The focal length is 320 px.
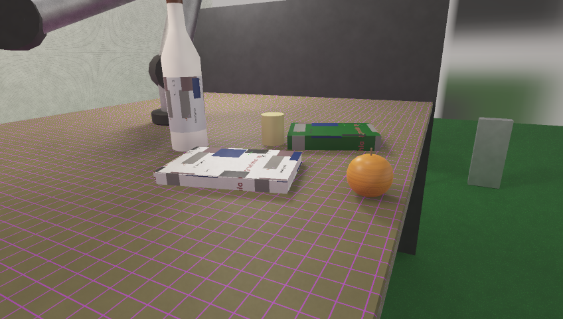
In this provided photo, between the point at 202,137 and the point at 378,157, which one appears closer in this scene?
the point at 378,157

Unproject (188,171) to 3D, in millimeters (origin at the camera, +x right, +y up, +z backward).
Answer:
(-143, -19, -485)

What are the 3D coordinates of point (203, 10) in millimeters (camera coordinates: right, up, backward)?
(-393, 751, -1594)

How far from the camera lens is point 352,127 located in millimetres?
705

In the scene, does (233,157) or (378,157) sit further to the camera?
(233,157)

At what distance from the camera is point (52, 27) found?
617 mm

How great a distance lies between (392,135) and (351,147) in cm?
17.5

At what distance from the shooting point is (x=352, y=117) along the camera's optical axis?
97.4cm

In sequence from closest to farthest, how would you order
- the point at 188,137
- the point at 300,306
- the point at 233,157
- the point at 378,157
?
the point at 300,306, the point at 378,157, the point at 233,157, the point at 188,137

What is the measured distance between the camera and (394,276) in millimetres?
1338

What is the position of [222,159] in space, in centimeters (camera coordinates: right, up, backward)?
(-10.1, -0.1, -53.9)

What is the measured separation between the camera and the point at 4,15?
53.0 centimetres

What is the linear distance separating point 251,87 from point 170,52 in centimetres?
100.9

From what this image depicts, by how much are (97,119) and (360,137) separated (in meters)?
0.86

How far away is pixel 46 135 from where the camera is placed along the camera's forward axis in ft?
2.70

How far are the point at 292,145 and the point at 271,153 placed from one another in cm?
9.8

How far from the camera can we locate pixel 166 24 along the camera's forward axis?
0.88 meters

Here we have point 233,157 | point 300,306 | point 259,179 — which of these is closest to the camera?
point 300,306

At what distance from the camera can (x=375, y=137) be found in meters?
0.63

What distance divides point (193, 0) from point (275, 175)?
0.66m

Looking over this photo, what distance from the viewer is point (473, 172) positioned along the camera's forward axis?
2198 millimetres

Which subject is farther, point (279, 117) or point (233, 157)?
point (279, 117)

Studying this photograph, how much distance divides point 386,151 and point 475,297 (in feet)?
3.13
